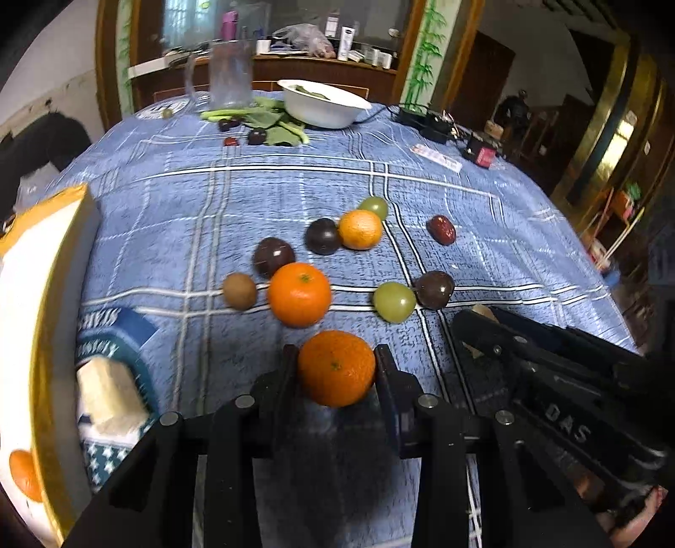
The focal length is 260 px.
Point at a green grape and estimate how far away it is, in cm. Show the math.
Position in the image: (392, 299)
Edge pixels: (374, 292), (412, 311)
Apparent span = sqrt((412 - 374)**2 + (311 - 292)**2) = 42 px
Real span ~ 2.5 cm
Depth = focal length * real span / apparent span = 260 * 2.5 / 42 = 15.5 cm
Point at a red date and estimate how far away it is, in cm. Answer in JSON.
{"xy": [439, 225], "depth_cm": 21.2}
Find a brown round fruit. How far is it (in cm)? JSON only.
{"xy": [240, 291], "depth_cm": 13.5}
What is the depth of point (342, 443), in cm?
11.0
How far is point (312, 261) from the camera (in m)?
0.178
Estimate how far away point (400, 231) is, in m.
0.220
